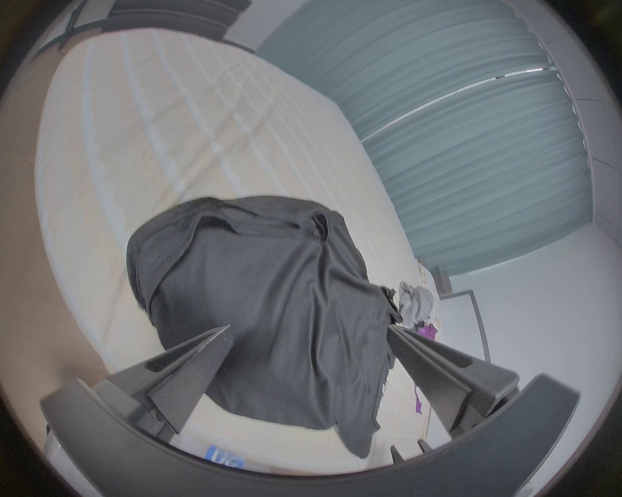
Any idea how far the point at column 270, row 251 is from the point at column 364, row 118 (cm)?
158.6
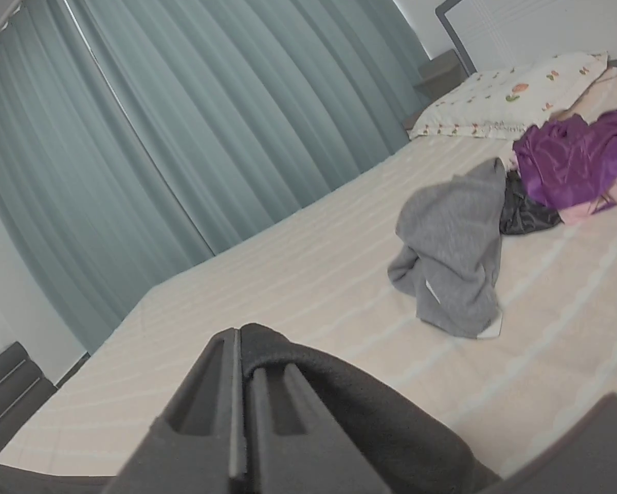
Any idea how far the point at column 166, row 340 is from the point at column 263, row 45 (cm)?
143.0
